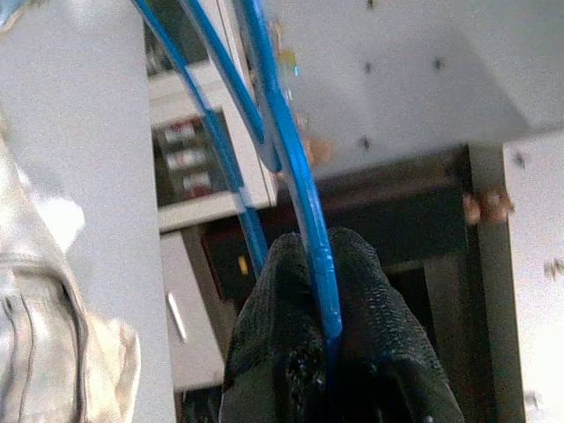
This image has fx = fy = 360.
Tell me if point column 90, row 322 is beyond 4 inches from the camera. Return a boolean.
True

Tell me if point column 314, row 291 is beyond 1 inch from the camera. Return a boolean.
True

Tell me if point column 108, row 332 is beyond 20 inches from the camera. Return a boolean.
False

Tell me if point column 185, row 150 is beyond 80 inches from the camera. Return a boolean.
False

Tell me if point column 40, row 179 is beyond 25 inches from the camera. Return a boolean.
False

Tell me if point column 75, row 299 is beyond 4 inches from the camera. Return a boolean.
True

